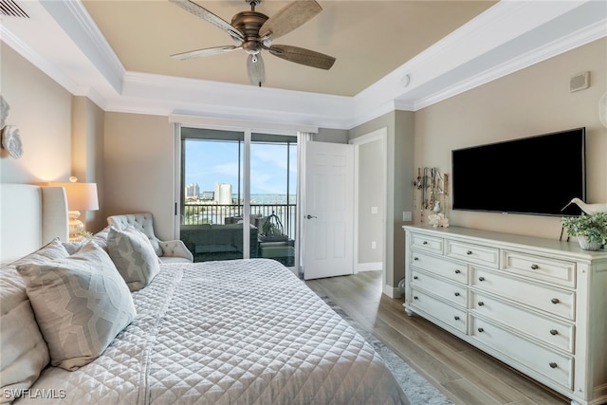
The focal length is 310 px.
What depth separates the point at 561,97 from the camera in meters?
2.38

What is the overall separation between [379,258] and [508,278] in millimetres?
3234

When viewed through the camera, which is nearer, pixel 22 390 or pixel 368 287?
pixel 22 390

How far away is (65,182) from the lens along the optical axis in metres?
2.98

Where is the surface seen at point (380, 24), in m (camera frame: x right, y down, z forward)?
(0.66, -1.51, 2.62)

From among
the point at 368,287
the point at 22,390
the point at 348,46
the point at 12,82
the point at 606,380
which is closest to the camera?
the point at 22,390

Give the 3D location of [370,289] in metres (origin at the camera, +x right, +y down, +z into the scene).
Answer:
(0.93, 1.21, 4.28)

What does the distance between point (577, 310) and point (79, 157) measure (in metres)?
4.53

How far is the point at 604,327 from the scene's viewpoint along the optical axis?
186 cm

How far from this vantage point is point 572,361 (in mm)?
1873

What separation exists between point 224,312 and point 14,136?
2120 mm

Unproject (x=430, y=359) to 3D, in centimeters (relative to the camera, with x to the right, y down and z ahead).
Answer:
(100, 125, 244)

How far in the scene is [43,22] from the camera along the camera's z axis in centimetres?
210

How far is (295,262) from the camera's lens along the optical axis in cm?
500

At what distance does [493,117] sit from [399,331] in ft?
7.33

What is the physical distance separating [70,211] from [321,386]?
3.03 metres

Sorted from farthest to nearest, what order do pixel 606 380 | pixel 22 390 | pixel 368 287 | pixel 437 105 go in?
1. pixel 368 287
2. pixel 437 105
3. pixel 606 380
4. pixel 22 390

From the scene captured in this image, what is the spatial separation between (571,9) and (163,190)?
4.46 meters

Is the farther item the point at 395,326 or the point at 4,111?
the point at 395,326

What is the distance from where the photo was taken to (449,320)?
2.82 meters

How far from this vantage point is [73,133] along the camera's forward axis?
336 centimetres

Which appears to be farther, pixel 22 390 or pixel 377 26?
pixel 377 26

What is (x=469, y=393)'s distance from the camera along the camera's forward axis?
2.04 metres
